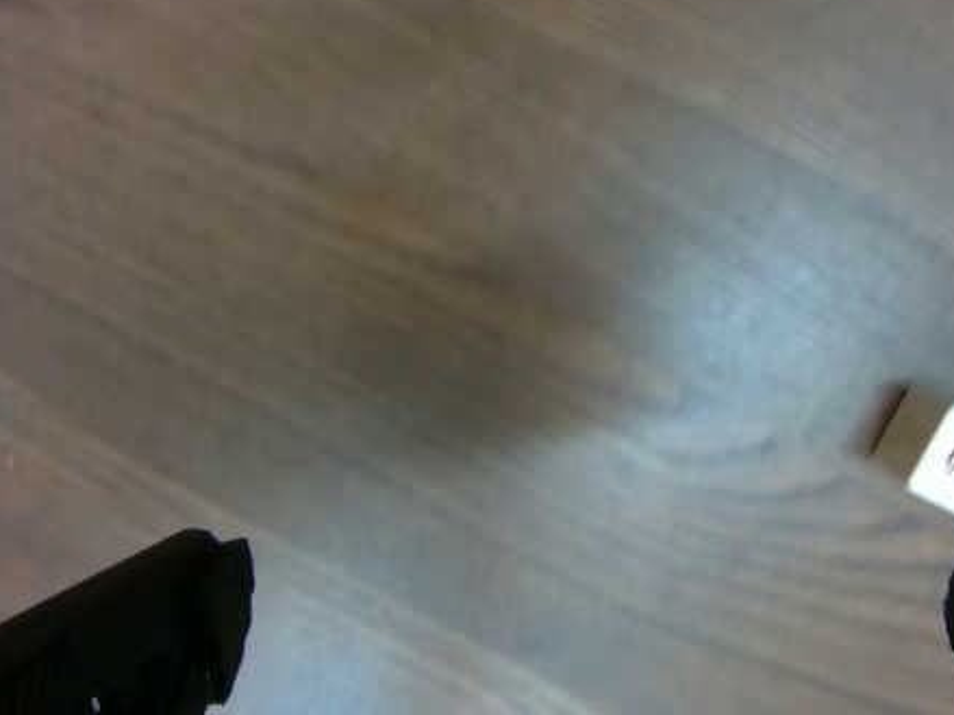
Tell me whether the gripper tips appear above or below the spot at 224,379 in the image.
below

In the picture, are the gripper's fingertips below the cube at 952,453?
yes

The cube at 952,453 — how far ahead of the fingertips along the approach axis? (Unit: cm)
11.5 centimeters

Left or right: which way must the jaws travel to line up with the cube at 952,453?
right

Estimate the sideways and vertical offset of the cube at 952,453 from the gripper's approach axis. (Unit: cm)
12.3 centimeters to the right; 6.5 centimeters down

